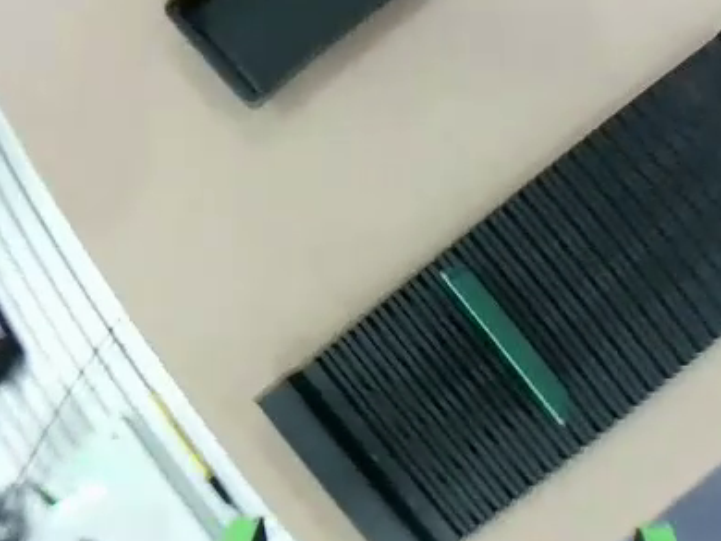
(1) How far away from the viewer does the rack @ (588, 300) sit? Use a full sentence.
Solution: The range from the camera to the rack @ (588, 300) is 17.8 inches.
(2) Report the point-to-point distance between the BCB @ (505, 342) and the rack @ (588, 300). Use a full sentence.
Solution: The rack @ (588, 300) lies at a distance from the BCB @ (505, 342) of about 2.8 inches.
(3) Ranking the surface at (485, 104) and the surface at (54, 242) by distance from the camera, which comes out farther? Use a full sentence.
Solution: Out of the surface at (485, 104) and the surface at (54, 242), the one further from the camera is the surface at (54, 242).
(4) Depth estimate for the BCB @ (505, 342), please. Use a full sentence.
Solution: The BCB @ (505, 342) appears at a camera distance of 17.2 inches.
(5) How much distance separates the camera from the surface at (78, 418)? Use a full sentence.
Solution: The surface at (78, 418) sits 26.9 inches from the camera.
